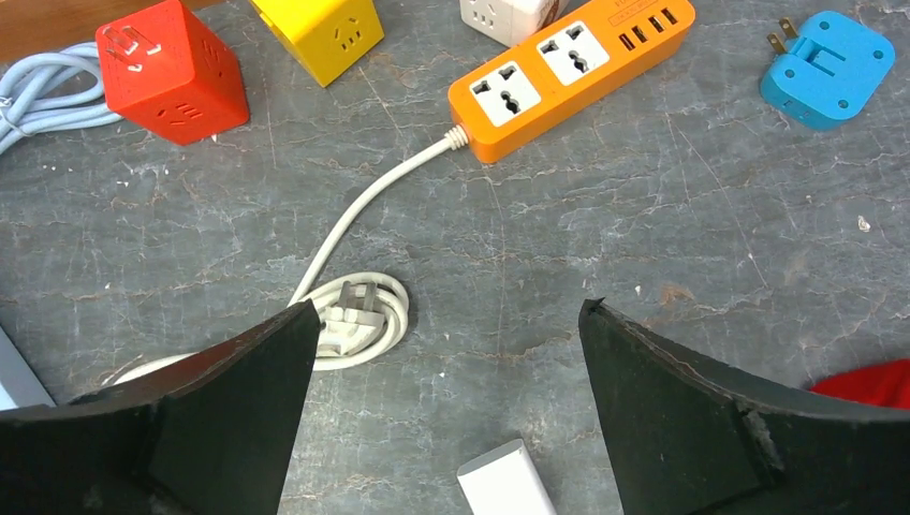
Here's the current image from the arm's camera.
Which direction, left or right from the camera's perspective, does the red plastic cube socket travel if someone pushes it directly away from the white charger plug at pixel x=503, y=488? left
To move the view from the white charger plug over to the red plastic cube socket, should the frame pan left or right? left
